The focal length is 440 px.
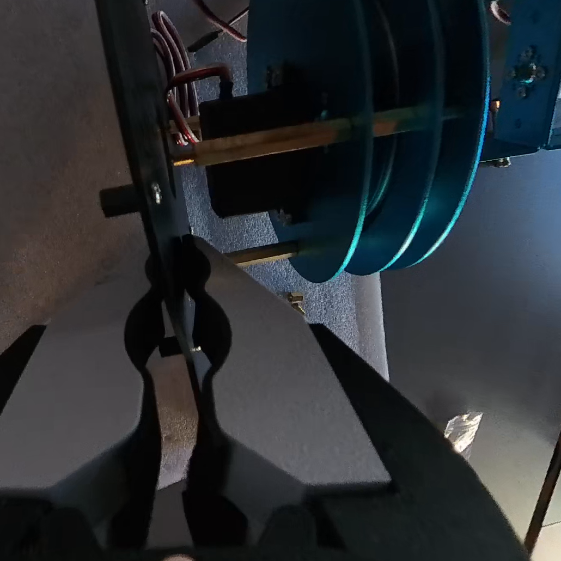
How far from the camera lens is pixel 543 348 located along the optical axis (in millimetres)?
439

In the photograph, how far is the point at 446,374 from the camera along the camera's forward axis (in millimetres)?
389

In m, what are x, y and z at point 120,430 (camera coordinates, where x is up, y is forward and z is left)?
(-0.025, 0.068, 0.027)

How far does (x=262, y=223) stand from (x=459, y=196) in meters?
0.144

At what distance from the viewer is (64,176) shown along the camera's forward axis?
0.658 feet

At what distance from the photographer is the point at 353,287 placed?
1.022 ft

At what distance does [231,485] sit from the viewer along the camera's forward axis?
2.83 inches

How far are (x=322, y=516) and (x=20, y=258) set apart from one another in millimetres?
198

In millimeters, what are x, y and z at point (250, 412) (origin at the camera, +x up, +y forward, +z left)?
(-23, 76, 6)

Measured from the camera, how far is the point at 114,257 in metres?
0.223

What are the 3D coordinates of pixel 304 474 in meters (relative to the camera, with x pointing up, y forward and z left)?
(-0.029, 0.068, -0.003)

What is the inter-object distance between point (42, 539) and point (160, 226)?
0.069 meters

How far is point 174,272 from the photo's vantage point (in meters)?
0.112

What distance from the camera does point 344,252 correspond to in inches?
5.26

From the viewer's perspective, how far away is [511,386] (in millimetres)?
435
